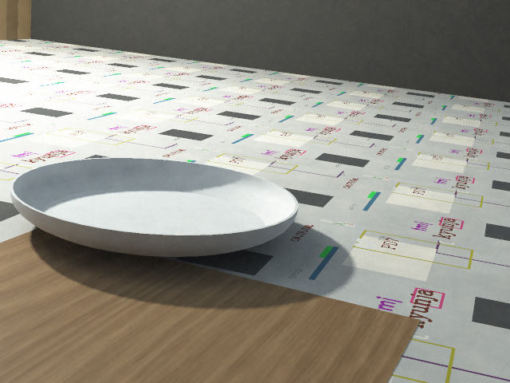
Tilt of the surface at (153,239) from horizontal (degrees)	81
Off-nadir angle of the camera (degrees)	75
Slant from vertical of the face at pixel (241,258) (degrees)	90
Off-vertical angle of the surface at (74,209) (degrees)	90
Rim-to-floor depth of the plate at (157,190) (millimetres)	21
